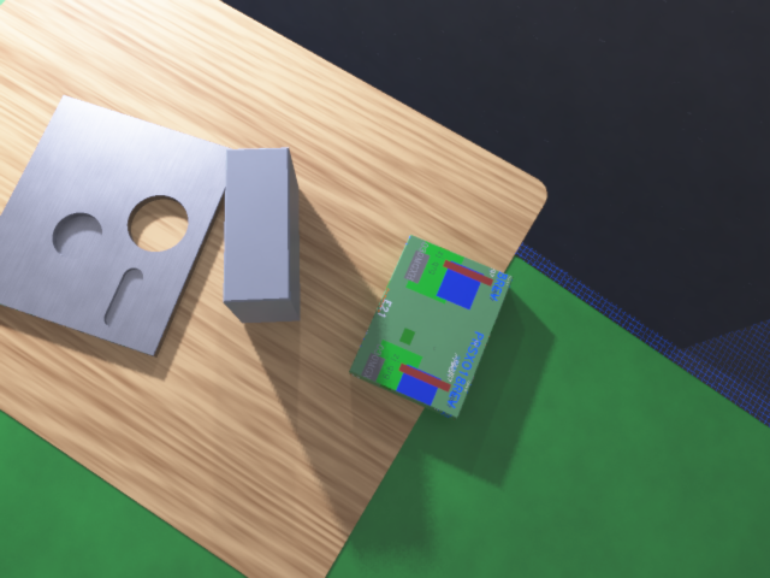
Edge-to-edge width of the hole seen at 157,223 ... 53 mm
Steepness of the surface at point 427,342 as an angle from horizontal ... 0°
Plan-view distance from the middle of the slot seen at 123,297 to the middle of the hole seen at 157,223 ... 71 mm
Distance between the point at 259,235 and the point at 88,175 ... 195 mm
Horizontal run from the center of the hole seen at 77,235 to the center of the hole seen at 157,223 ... 69 mm
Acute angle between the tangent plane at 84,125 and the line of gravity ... 90°
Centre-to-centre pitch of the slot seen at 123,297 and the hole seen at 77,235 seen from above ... 71 mm
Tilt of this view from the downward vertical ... 15°
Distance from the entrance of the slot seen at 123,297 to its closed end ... 4 mm
